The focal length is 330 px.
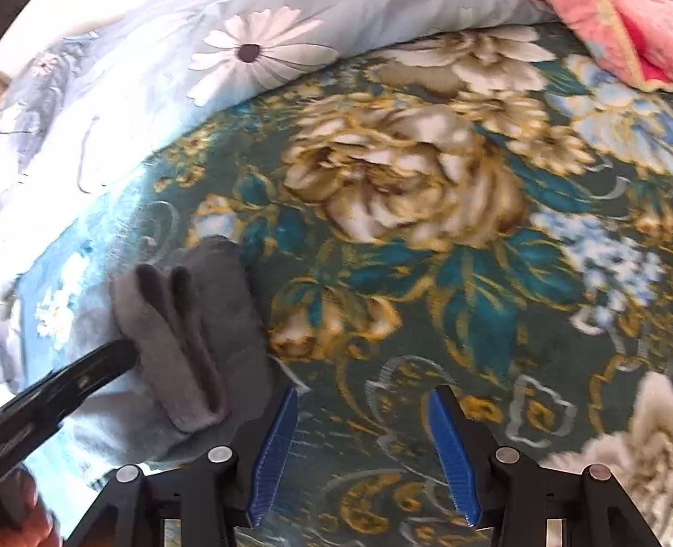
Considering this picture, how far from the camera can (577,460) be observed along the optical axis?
0.165 metres

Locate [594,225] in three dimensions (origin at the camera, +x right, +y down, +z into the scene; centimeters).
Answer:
(22.2, -4.9, 21.6)

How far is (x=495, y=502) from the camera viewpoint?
0.056m

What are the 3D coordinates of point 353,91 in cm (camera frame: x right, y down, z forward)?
(1.6, -20.8, 33.0)

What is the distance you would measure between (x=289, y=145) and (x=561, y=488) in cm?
35.1

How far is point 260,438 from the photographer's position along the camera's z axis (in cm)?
8.3

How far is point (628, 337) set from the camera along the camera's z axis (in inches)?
7.04

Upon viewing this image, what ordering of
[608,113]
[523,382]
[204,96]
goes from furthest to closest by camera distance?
1. [204,96]
2. [608,113]
3. [523,382]

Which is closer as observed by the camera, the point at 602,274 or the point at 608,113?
the point at 602,274

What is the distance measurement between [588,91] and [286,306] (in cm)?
41.1

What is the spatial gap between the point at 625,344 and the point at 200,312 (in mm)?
341

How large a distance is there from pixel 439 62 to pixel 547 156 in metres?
0.173

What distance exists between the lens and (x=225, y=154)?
356 millimetres

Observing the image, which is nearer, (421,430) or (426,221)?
(421,430)

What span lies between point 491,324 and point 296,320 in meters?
0.154

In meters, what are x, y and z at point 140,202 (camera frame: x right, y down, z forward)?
(-0.271, -0.104, 0.387)

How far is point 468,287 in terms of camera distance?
0.234 meters

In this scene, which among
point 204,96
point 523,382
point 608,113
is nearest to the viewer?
point 523,382

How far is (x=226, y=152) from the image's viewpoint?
35.7 cm

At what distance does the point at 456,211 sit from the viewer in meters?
0.255

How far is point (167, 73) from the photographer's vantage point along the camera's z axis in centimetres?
37.8

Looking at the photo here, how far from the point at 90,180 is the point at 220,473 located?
54.3 cm
